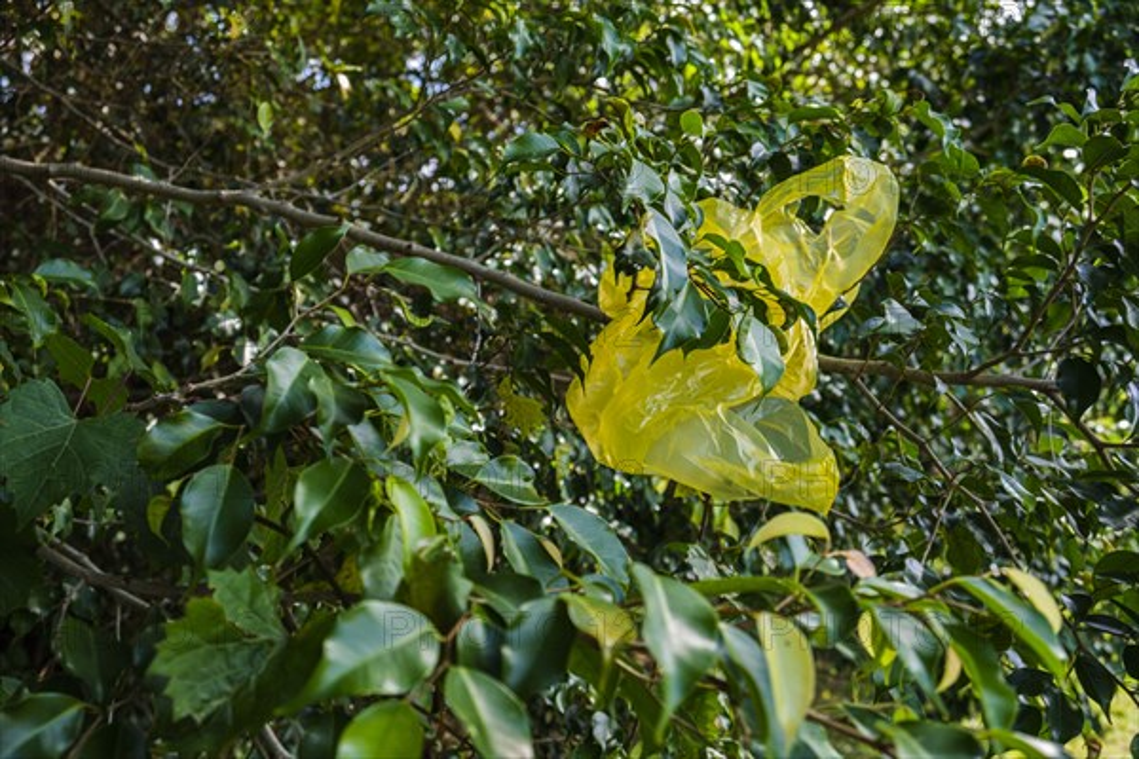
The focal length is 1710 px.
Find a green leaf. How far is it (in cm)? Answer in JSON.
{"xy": [676, 636], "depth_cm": 95.7}
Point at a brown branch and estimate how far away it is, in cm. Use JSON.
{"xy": [103, 577], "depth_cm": 130.1}
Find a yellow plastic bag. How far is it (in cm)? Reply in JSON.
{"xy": [718, 386], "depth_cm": 134.9}
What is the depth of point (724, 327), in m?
1.248
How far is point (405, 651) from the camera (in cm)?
96.0
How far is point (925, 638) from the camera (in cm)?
105.3
